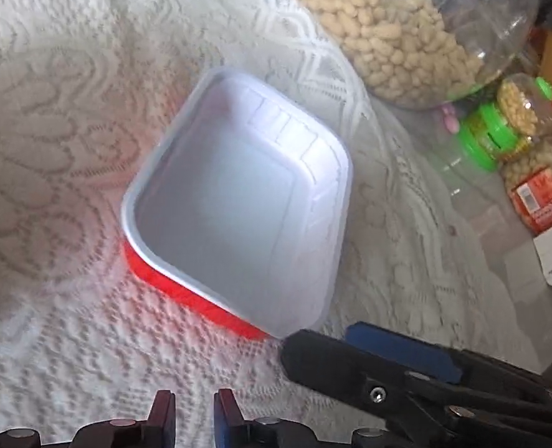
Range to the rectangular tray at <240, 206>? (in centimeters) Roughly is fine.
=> The depth is 29 cm.
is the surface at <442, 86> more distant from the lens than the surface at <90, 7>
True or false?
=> true
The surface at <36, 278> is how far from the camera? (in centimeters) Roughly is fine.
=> It's about 20 cm away.
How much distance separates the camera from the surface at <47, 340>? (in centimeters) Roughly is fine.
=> About 19 cm from the camera.
